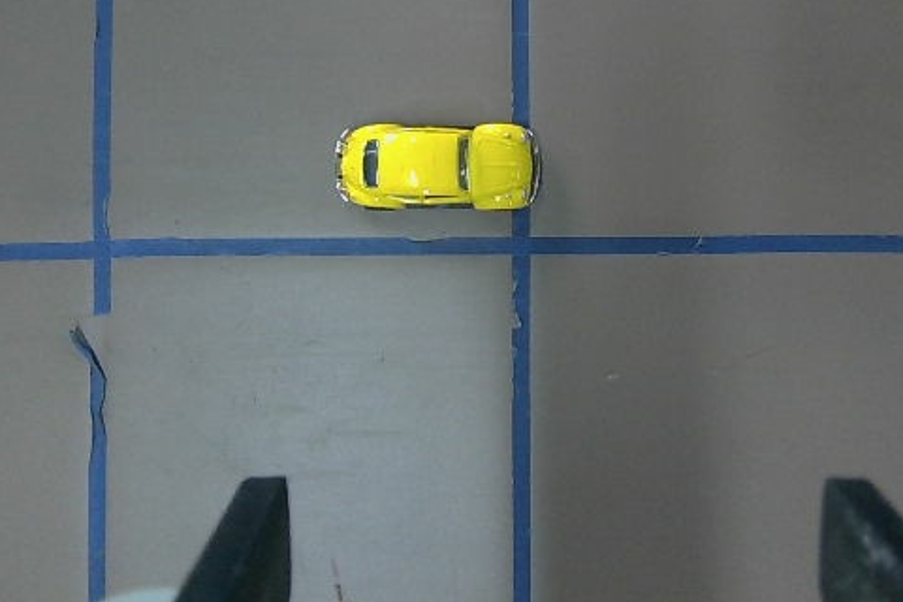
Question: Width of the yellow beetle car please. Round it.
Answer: 4 cm

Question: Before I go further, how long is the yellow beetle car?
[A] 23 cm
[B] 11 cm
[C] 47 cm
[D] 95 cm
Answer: B

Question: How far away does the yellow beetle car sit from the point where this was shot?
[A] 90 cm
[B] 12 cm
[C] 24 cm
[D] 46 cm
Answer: D

